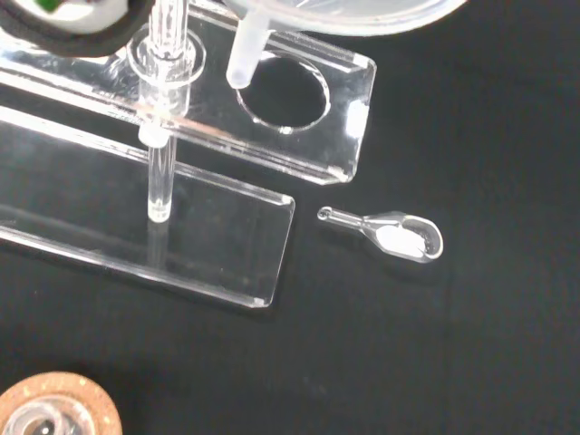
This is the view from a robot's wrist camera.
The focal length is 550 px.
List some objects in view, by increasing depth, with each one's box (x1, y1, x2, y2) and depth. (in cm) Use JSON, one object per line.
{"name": "clear glass tube", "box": [150, 0, 188, 60], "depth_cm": 25.8}
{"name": "clear glass tube", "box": [148, 137, 177, 223], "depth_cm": 36.5}
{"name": "clear acrylic rack", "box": [0, 0, 375, 308], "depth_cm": 40.8}
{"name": "clear glass scoop", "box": [317, 207, 443, 263], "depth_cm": 46.0}

